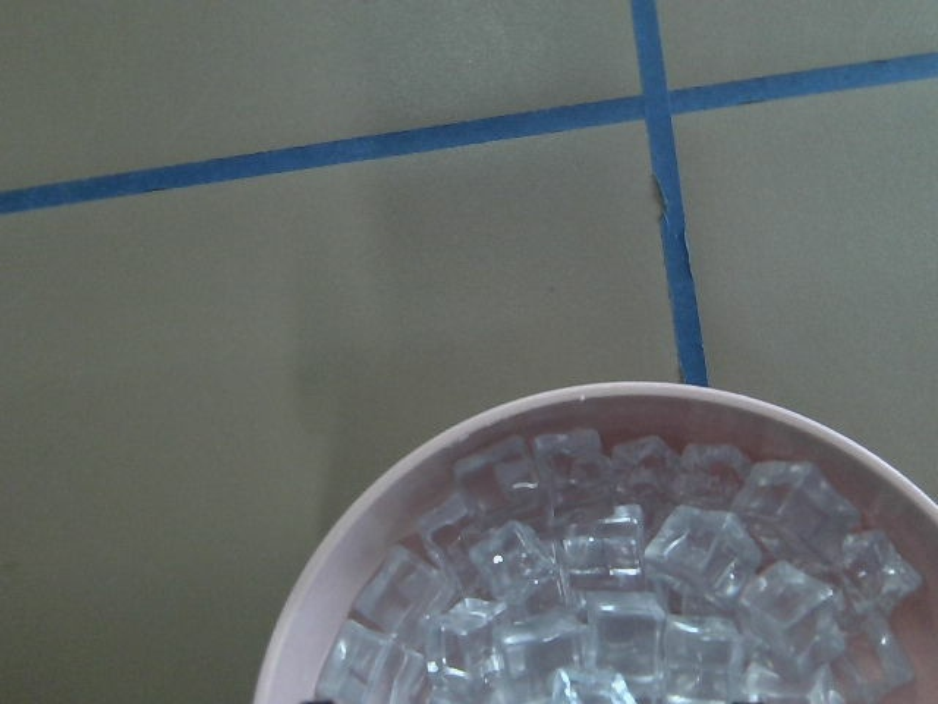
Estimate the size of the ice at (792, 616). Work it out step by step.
True size ≈ 3.2 cm
Edges: (763, 571), (823, 663)
Apparent size = √((823 - 763)² + (663 - 571)²) = 110 px
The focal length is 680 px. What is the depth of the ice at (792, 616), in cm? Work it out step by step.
Distance = focal length · true size / apparent size = 680 · 3.2 / 110 = 19.8 cm
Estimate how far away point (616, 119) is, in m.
0.28
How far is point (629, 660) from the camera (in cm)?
20.5
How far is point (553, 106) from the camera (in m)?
0.28
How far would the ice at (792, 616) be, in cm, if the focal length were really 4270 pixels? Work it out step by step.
Distance = focal length · true size / apparent size = 4270 · 3.2 / 110 = 124.2 cm
